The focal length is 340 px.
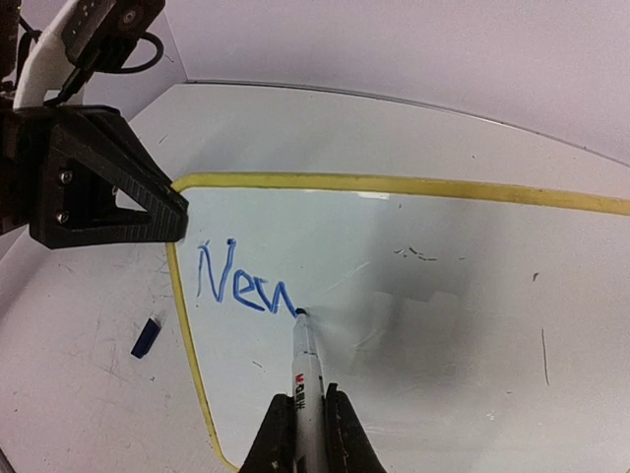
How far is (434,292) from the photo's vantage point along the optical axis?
12.5cm

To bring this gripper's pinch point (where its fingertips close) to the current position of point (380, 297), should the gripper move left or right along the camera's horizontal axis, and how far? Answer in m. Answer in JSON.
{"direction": "right", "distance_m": 0.027}

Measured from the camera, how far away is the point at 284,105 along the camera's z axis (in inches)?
21.69

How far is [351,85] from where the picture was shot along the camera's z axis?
1.895 ft

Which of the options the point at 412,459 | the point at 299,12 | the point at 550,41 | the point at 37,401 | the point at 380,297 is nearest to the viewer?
the point at 380,297

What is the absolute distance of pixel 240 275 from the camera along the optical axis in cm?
14.7

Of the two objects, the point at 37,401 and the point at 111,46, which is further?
the point at 37,401

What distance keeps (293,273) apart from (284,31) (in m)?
0.569

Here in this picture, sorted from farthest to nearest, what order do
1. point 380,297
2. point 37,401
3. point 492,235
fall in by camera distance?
1. point 37,401
2. point 380,297
3. point 492,235

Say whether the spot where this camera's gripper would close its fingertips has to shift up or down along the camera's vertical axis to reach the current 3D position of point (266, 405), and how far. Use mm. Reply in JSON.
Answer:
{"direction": "down", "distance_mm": 39}

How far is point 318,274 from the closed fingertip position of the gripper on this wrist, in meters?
0.056

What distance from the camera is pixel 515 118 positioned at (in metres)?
0.464

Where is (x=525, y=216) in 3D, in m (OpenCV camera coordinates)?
(0.078, -0.009, 0.105)

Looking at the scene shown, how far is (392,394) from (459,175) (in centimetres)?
32.5

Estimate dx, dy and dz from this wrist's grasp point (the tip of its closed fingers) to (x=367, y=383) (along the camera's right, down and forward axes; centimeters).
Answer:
(2.6, 1.6, 5.3)

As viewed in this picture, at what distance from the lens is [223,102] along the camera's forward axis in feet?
1.963

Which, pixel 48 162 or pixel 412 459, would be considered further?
pixel 412 459

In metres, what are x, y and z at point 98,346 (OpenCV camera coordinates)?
(-0.227, 0.116, 0.310)

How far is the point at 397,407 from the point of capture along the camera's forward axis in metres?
0.148

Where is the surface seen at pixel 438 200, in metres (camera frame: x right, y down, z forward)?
(0.046, -0.014, 0.113)

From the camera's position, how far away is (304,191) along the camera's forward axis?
127mm

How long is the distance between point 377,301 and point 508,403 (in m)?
0.086

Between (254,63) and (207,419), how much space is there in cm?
65.3

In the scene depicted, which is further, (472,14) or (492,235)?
(472,14)

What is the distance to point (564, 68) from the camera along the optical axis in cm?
35.7

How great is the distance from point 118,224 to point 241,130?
41.4cm

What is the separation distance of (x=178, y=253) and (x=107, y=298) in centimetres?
27.0
